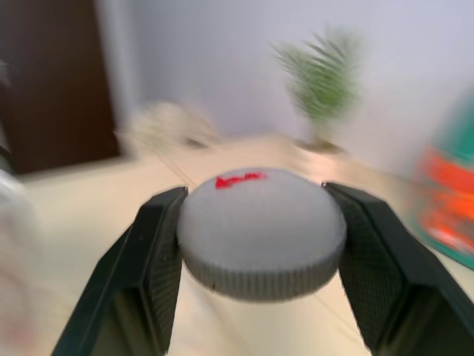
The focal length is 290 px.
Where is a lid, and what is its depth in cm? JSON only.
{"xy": [261, 231], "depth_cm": 7.6}
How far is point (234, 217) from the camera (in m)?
0.08
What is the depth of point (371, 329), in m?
0.07
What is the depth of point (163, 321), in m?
0.07
